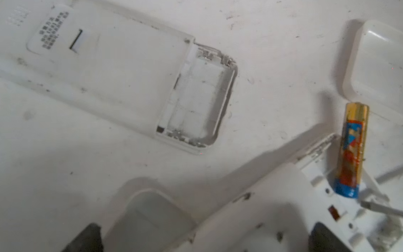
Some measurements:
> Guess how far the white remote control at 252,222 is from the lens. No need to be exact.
Its depth is about 11 centimetres.
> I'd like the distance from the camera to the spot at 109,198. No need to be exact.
It's 12 centimetres away.
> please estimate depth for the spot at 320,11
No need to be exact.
15 centimetres or so.
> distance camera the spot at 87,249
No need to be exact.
Its depth is about 9 centimetres.
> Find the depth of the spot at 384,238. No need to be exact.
Roughly 12 centimetres.
